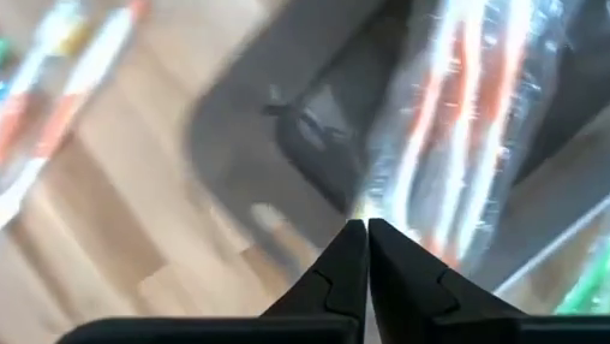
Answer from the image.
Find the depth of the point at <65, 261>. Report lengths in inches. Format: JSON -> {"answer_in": 10.5}
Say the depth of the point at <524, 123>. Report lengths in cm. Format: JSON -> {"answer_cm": 19.0}
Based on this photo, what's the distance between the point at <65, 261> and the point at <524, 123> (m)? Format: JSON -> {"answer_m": 0.292}
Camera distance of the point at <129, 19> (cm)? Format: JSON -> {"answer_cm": 22.7}
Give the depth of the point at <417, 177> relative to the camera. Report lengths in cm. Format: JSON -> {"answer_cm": 19.4}
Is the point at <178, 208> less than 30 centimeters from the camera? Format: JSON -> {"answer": true}
